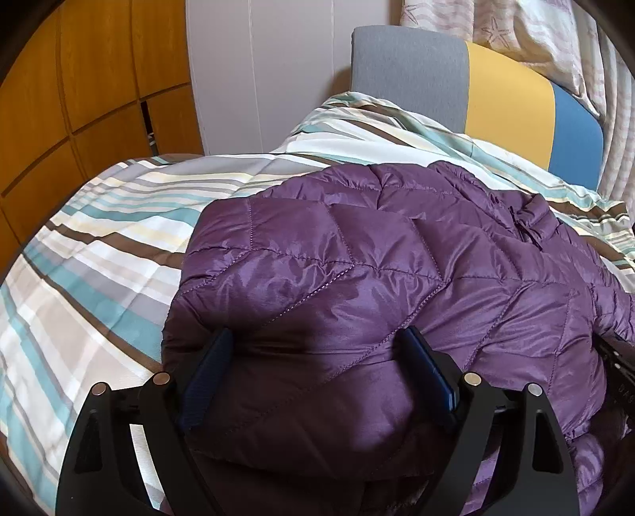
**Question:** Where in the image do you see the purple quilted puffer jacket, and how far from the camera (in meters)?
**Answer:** (357, 258), 0.131 m

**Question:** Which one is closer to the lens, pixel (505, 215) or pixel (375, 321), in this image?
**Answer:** Pixel (375, 321)

